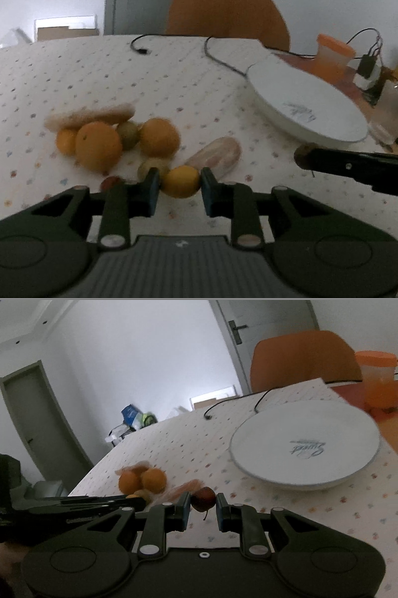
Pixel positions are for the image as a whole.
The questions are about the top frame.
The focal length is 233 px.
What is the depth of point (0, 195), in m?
0.142
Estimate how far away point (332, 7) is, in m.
0.788
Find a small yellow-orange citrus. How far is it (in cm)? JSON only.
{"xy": [181, 181], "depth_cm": 13.8}
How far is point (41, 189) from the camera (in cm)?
16.0
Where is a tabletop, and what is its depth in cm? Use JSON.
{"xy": [28, 84], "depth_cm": 27.6}
